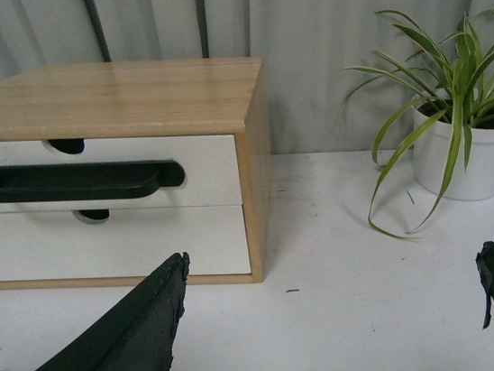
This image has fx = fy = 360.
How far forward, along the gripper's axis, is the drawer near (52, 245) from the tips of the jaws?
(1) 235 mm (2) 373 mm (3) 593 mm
1

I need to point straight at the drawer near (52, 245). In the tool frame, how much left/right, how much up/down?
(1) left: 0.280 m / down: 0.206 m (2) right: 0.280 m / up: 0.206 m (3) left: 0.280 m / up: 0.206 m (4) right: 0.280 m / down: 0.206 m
1

